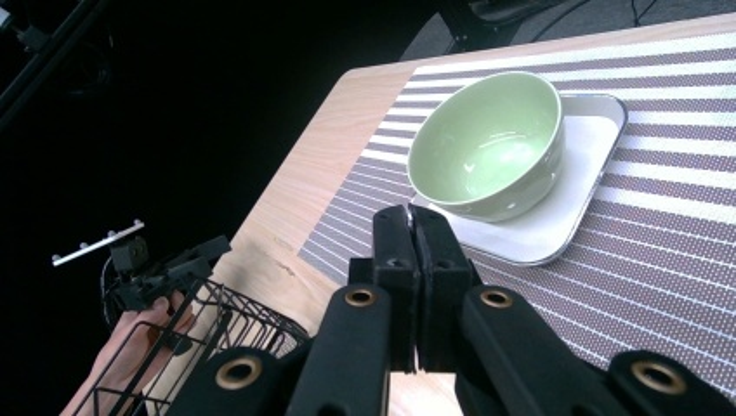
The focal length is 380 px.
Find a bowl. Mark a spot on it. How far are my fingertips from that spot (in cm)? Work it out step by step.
Where the fingertips would meet: pixel (397, 229), depth ≈ 11.2 cm
Bowl: pixel (486, 151), depth ≈ 33.3 cm
Ahead = object depth - fingertip depth = 33.3 - 11.2 = 22.1 cm
Right of the fingertips ≈ 9.6 cm
Down from the fingertips ≈ -5.6 cm
Straight-line distance = √(ahead² + right² + down²) = √(22.1² + 9.6² + (-5.6)²) = 24.7 cm
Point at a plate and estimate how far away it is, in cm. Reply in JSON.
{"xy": [525, 240], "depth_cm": 28.4}
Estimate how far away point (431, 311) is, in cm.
7.8
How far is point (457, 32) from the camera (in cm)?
149.4
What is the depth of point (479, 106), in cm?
32.2
